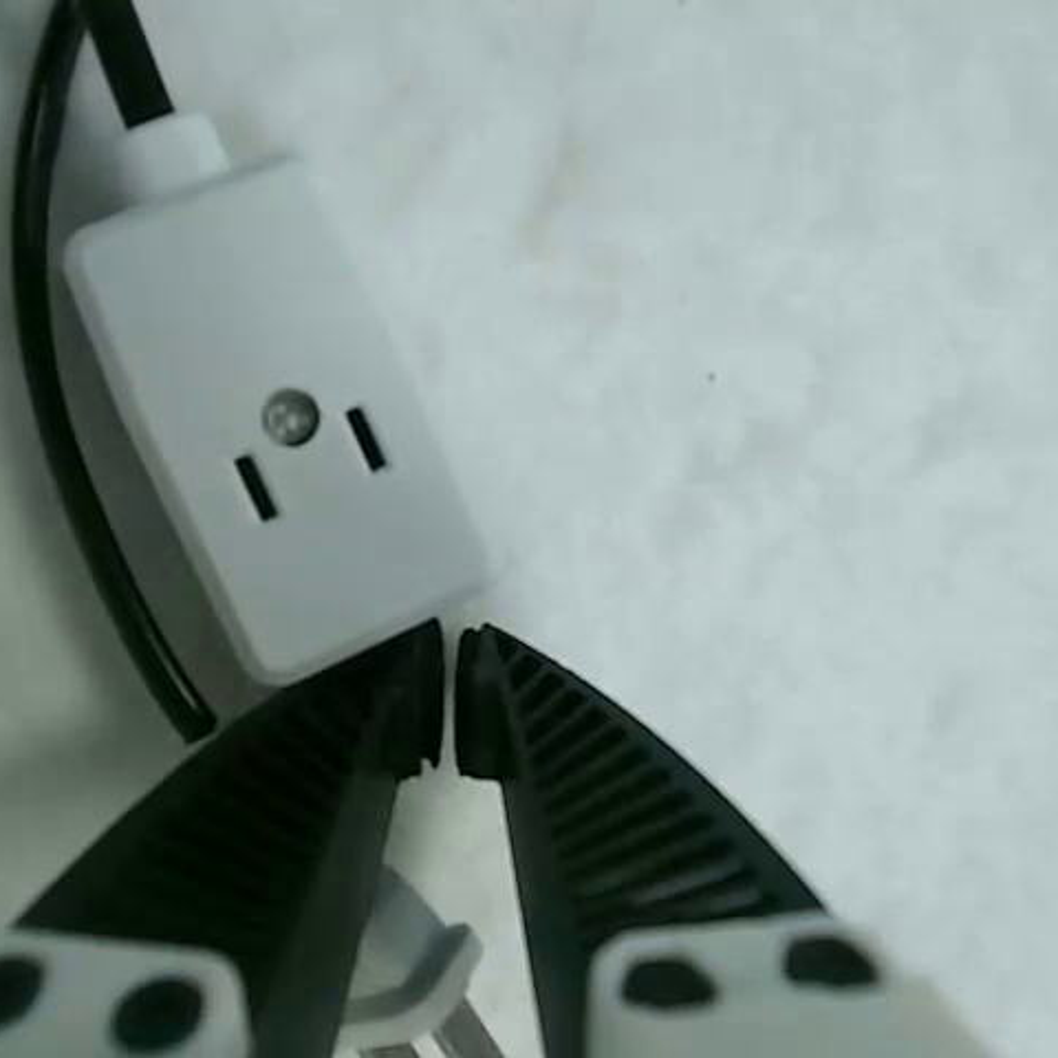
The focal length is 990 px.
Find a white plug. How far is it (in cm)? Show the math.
Pixel: (256, 380)
Endpoints: (139, 132), (381, 639)
Apparent span = sqrt((381 - 139)^2 + (639 - 132)^2) = 562 px
Physical span ≈ 6.2 cm
Distance from the camera = focal length * physical span / apparent span = 990 * 6.2 / 562 = 10.9 cm
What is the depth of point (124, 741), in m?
0.12
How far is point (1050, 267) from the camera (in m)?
0.14
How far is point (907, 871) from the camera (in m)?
0.14
